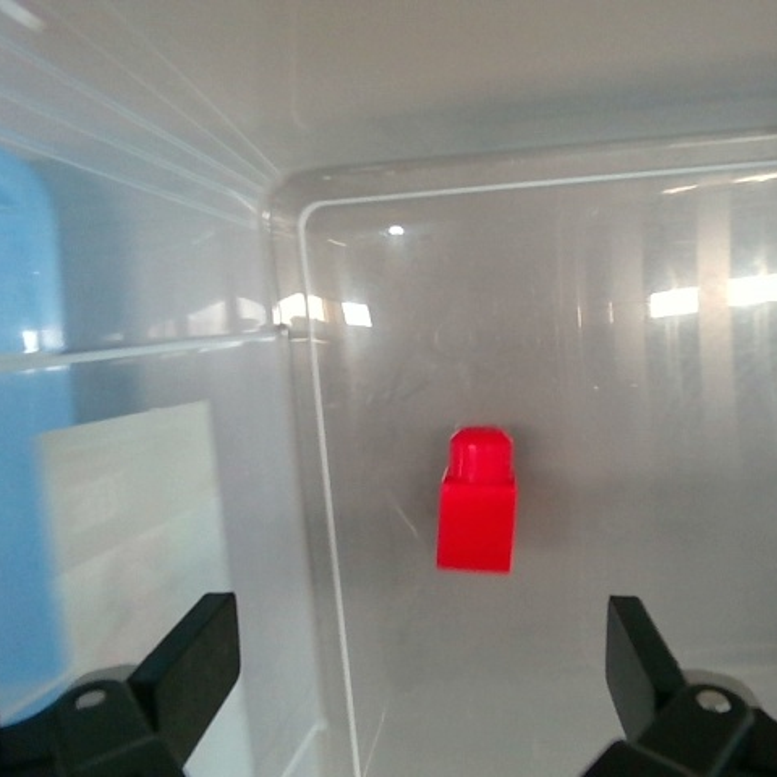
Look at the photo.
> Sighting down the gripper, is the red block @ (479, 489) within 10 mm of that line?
No
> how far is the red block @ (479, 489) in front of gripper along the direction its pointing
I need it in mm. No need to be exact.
About 89 mm
